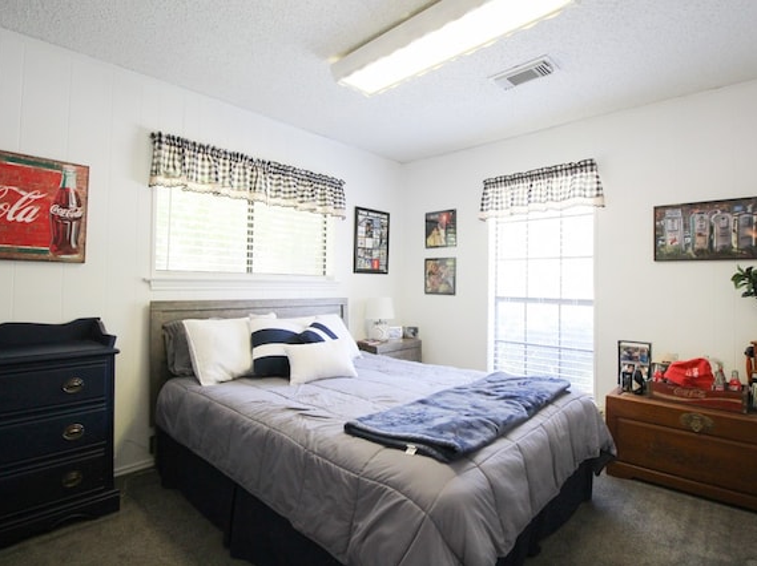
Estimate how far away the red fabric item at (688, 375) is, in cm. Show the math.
Edges: (663, 373), (714, 380)
Actual span ≈ 32.7 cm
Apparent span = √((714 - 663)² + (380 - 373)²) = 51 px
Focal length ≈ 410 px
Distance = focal length · actual span / apparent span = 410 · 32.7 / 51 = 262.9 cm
